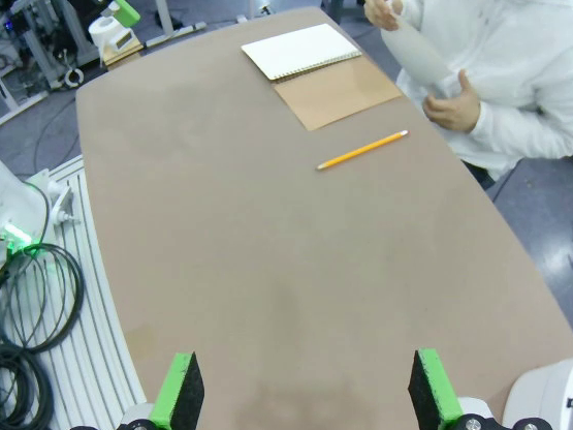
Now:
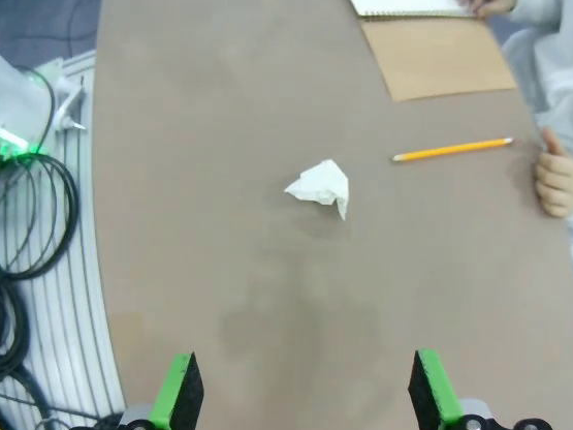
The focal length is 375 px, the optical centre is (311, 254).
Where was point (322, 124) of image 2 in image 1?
[261, 159]
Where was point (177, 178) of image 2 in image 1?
[162, 220]
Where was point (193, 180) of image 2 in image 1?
[175, 219]
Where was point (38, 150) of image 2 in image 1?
[41, 241]
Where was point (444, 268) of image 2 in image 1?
[381, 232]
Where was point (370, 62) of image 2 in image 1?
[285, 110]
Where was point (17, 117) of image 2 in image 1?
[20, 213]
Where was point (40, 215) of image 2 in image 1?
[50, 295]
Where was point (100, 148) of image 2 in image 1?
[99, 213]
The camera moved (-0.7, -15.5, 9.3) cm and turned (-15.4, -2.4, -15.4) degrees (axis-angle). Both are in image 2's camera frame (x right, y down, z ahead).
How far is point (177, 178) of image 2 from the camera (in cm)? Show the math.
In image 1: (162, 220)
Lens distortion: too large to triangulate
Depth by eye ≈ 40.4 cm
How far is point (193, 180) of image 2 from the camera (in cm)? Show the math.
In image 1: (175, 219)
Lens distortion: too large to triangulate
Depth by eye ≈ 40.5 cm
